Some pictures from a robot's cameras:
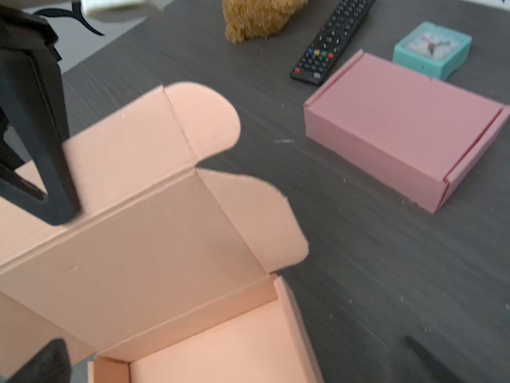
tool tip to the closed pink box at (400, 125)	28.5 cm.
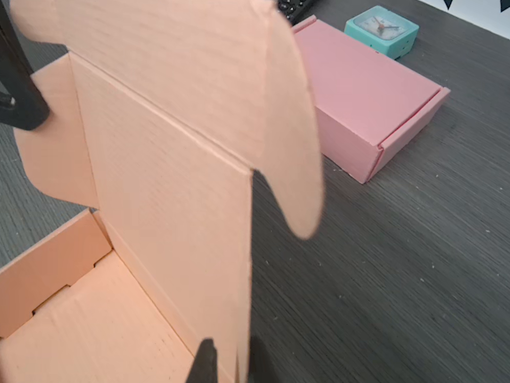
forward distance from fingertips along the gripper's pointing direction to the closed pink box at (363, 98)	22.3 cm.
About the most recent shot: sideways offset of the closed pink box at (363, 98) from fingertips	11.6 cm to the right.
